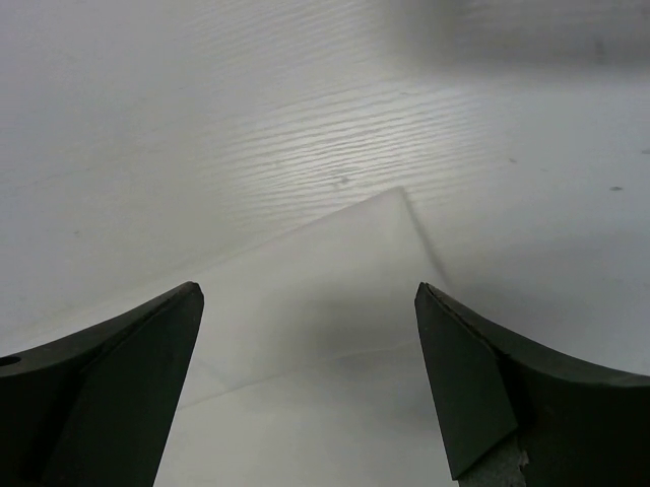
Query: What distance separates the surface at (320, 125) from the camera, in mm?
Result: It's about 227 mm away.
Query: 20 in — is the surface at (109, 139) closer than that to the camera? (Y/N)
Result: Y
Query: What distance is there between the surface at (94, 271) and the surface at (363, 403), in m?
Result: The distance is about 0.197 m.
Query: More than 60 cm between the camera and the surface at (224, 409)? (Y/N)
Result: N
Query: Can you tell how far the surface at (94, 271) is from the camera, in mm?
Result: Depth: 267 mm.
